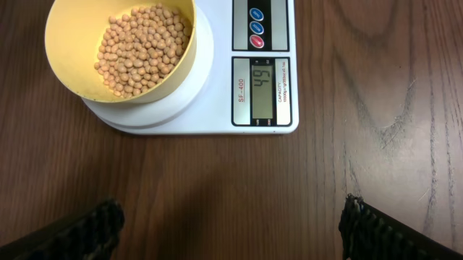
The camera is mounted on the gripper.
How big is the gap between the gripper tips and the bowl at (x=77, y=24)? Reply in plain English.
Answer:
Estimated at 20.5 cm.
Tell me how far the end effector's fingertips are from the scale at (x=234, y=98). Reply in plain English.
Answer:
About 13.6 cm.
